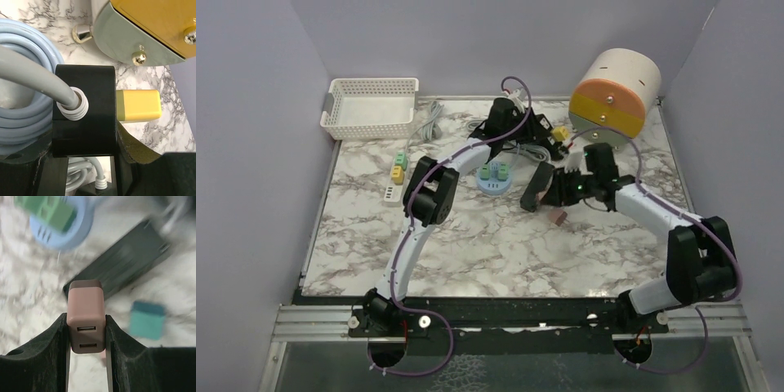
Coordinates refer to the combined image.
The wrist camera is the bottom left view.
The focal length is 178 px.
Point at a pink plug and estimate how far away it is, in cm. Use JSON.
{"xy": [85, 314], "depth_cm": 11.9}
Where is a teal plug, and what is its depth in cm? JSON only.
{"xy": [147, 319], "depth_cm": 22.6}
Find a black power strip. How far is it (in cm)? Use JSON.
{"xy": [125, 261], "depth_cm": 22.6}
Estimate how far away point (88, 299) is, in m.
0.129
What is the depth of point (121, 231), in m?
0.268
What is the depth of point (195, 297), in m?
0.227
